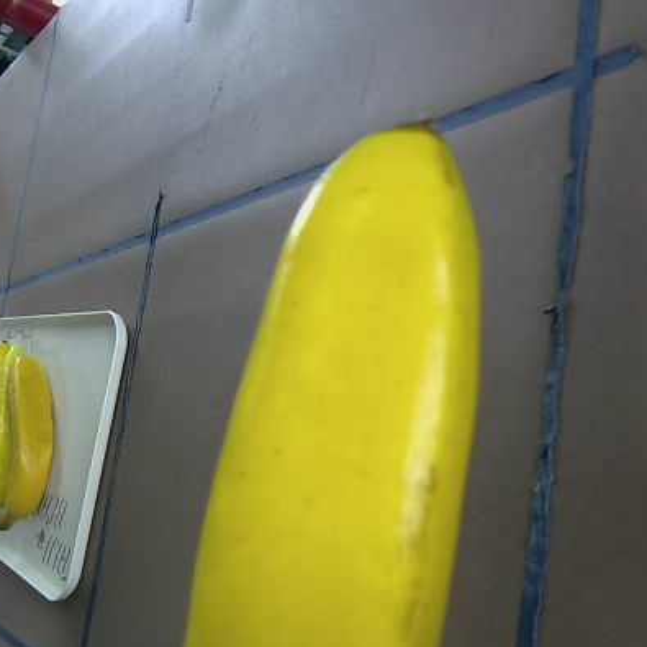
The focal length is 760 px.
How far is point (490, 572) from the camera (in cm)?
33.3
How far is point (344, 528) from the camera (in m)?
0.110
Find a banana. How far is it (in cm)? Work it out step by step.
Pixel: (325, 569)
Opposite edges: (225, 444), (464, 482)
Size in the image = √((464 - 225)² + (482 - 444)²) = 242 px
True size ≈ 3.8 cm
Distance = focal length × true size / size in the image = 760 × 3.8 / 242 = 11.9 cm
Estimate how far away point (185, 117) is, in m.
0.665
